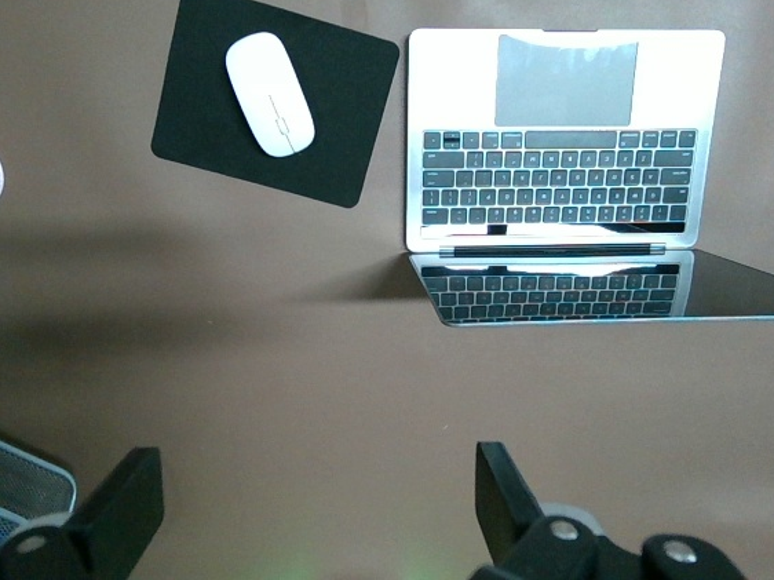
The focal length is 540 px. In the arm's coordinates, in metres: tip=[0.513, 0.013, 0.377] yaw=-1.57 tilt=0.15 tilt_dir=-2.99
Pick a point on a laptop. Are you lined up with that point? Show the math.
Laptop: pixel (558, 145)
Going straight down, the gripper lands at: (336, 227)
Gap right in the image: about 0.218 m
Gap up in the image: about 0.077 m
Image right, in the arm's axes = (cos(yaw), sin(yaw)) = (cos(-1.57), sin(-1.57)) = (0.001, -1.000)
Image up, in the arm's axes = (-sin(yaw), cos(yaw)) = (1.000, 0.001)
Move = gap right * image right + gap up * image up = 0.218 * (0.001, -1.000) + 0.077 * (1.000, 0.001) = (0.077, -0.218) m
Target = tip + move = (0.513, 0.013) + (0.077, -0.218) = (0.590, -0.205) m
Distance to move = sqrt(0.077^2 + (-0.218)^2) = 0.231 m
Lined up (within 0.02 m)? 0.231 >= 0.02, so no
